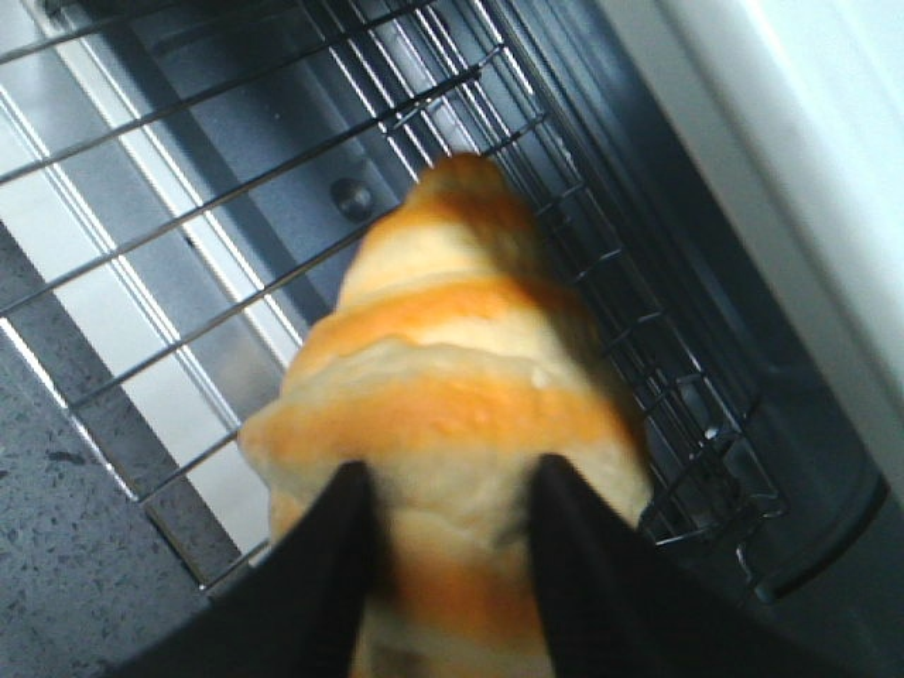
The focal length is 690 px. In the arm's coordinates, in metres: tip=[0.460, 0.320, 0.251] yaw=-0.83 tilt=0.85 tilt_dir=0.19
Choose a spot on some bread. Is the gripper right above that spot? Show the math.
Bread: pixel (454, 367)
Where the gripper would land: (461, 512)
Error right in the picture ~ -0.002 m
Error up in the picture ~ 0.024 m
Picture right, in the arm's axes = (cos(yaw), sin(yaw)) = (cos(-0.83), sin(-0.83)) = (0.675, -0.738)
Picture up, in the arm's axes = (-sin(yaw), cos(yaw)) = (0.738, 0.675)
Move = error right * picture right + error up * picture up = -0.002 * (0.675, -0.738) + 0.024 * (0.738, 0.675) = (0.016, 0.018) m
Target = tip + move = (0.460, 0.320) + (0.016, 0.018) = (0.476, 0.338) m
Length of the move = sqrt(0.016**2 + 0.018**2) = 0.024 m
Lined up (within 0.02 m)? 0.024 >= 0.02, so no
